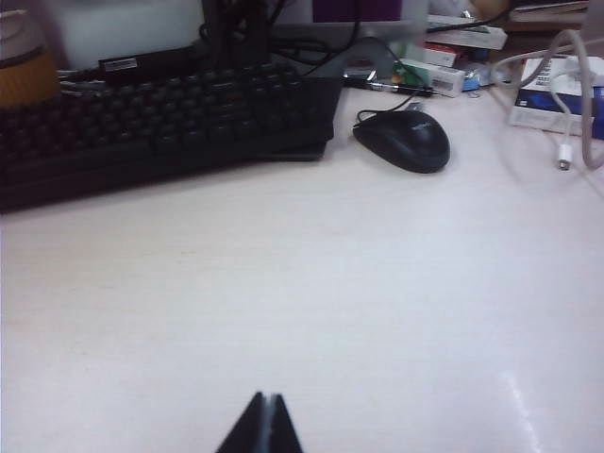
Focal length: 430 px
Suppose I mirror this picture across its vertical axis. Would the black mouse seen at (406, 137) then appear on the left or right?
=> left
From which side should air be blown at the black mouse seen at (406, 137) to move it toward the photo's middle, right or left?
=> right
